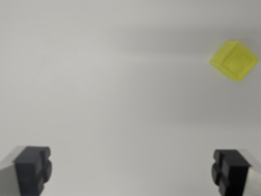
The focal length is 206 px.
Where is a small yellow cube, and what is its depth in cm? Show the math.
Location: (234, 60)
Edges: (220, 48), (248, 72)
Apparent size = √((248 - 220)² + (72 - 48)²) = 37 px
True size ≈ 7.0 cm
Depth = focal length · true size / apparent size = 206 · 7.0 / 37 = 39.0 cm
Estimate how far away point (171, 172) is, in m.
0.495
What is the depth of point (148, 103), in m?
0.455
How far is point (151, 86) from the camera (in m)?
0.446
